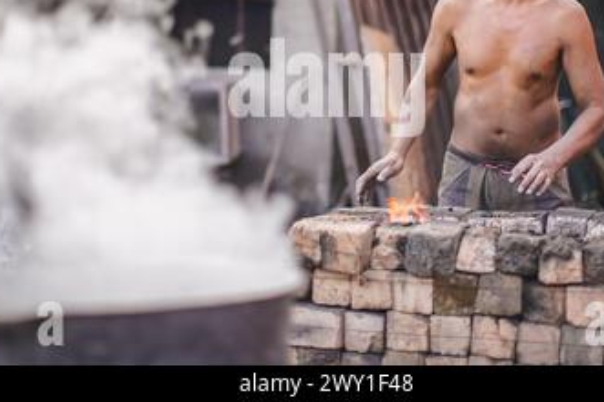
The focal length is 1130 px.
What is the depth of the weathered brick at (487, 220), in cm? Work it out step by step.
Edge pixels: (467, 220), (501, 223)
Physical size ≈ 11.5 cm
Size in the image = sqrt((501 - 467)^2 + (223 - 220)^2) = 34 px
Depth = focal length * physical size / size in the image = 1130 * 11.5 / 34 = 382.2 cm
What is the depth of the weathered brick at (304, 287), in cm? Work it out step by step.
Edge pixels: (310, 274), (301, 300)
Physical size ≈ 9.3 cm
Size in the image = sqrt((310 - 301)^2 + (300 - 274)^2) = 28 px
Depth = focal length * physical size / size in the image = 1130 * 9.3 / 28 = 375.3 cm
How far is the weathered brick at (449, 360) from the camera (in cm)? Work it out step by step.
Edge pixels: (425, 360), (468, 360)
Physical size ≈ 13.5 cm
Size in the image = 468 - 425 = 43 px
Depth = focal length * physical size / size in the image = 1130 * 13.5 / 43 = 354.8 cm
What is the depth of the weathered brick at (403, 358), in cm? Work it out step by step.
Edge pixels: (382, 358), (425, 358)
Physical size ≈ 13.6 cm
Size in the image = 425 - 382 = 43 px
Depth = focal length * physical size / size in the image = 1130 * 13.6 / 43 = 357.4 cm
